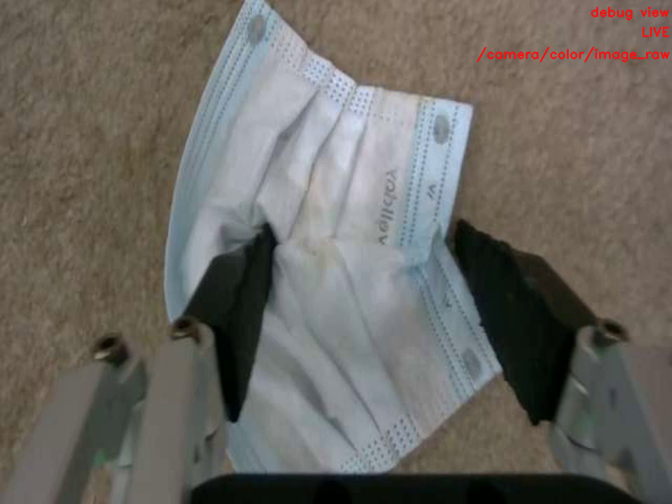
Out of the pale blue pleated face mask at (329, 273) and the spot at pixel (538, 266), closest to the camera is the spot at pixel (538, 266).
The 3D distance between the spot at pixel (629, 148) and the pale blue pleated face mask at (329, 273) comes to 12 cm.
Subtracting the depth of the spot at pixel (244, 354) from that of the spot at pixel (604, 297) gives 4 cm.
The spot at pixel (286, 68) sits 14 cm from the camera.
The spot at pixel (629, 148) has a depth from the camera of 13 cm.
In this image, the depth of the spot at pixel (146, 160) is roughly 15 cm.
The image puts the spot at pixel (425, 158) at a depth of 13 cm.
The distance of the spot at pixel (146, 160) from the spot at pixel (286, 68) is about 7 cm.
